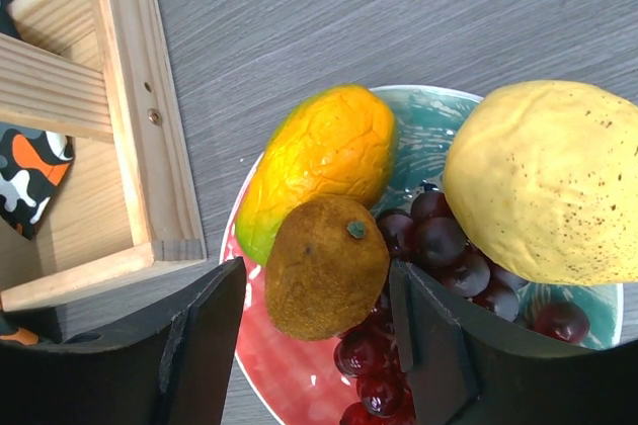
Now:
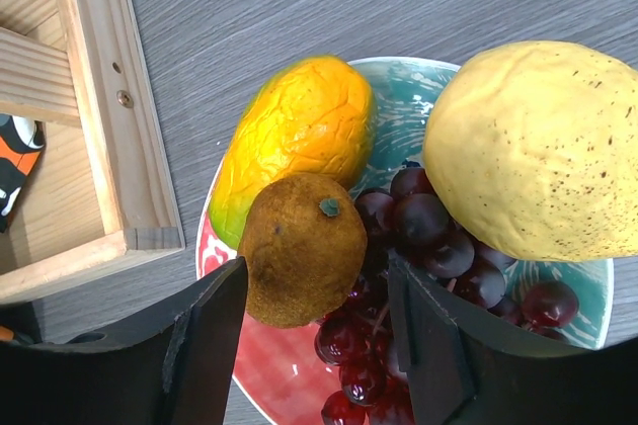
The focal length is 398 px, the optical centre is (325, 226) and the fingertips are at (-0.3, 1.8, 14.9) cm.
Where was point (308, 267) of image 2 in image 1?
[336, 285]
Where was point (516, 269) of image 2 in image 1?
[529, 290]
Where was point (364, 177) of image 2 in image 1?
[382, 197]
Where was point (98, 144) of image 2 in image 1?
[130, 159]
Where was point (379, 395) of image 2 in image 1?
[396, 407]
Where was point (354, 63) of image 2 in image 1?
[377, 90]
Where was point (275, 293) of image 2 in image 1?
[304, 309]
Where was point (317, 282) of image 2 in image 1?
[344, 299]
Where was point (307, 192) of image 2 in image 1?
[335, 215]
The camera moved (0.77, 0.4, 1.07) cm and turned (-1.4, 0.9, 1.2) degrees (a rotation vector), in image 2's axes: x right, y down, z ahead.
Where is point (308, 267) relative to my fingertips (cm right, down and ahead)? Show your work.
Match in image 1: (336, 285)
Lens distortion: small
Corrected for the turn = (336, 285) rotated by (1.4, -0.9, -1.2) degrees = (331, 275)
Parallax in x = 331 − 308 = 23 px
Pixels from centre = 331 − 325 = 6 px
Depth = (focal length × move right − pixels from centre × move ahead) ÷ parallax = (398 × 0.77 − 6 × 1.07) ÷ 23 = (306.46 − 6.42) ÷ 23 = 300.04 ÷ 23 = 13.0 cm
Right of the camera = (x − centre x) × depth ÷ focal length = (308 − 325) × 13.0 ÷ 398 = -0.6 cm
Down from the camera = (y − centre y) × depth ÷ focal length = (267 − 226) × 13.0 ÷ 398 = 1.3 cm
From the fingertips = (right, down, depth) − fingertips = (-0.6, 1.3, 13.0) − (-0.3, 1.8, 14.9) = (-0.3, -0.5, -1.9) cm
Between the fingers? maybe
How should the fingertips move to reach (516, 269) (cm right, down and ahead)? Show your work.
Match in image 1: (529, 290)
Lens distortion: small
Corrected for the turn = (529, 290) rotated by (1.4, -0.9, -1.2) degrees = (522, 275)
Parallax in x = 522 − 516 = 6 px, too small to triangulate
Depth ≈ 18.7 cm
Right of the camera = (x − centre x) × depth ÷ focal length = (516 − 325) × 18.7 ÷ 398 = 9.0 cm
Down from the camera = (y − centre y) × depth ÷ focal length = (269 − 226) × 18.7 ÷ 398 = 2.0 cm
From the fingertips = (right, down, depth) − fingertips = (9.0, 2.0, 18.7) − (-0.3, 1.8, 14.9) = (9.3, 0.2, 3.8) cm
Between the fingers? no
